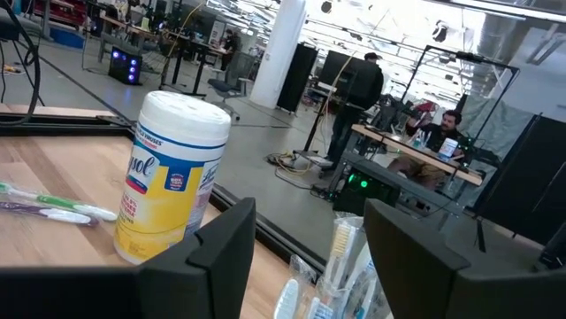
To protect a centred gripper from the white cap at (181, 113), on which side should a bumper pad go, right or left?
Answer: left
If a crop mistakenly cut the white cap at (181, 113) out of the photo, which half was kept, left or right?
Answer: right
